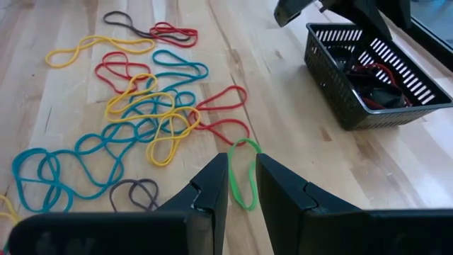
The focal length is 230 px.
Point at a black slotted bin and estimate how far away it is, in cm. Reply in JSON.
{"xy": [373, 50], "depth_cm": 32.2}
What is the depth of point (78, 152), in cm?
21.9
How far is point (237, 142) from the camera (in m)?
0.24
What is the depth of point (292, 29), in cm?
39.2
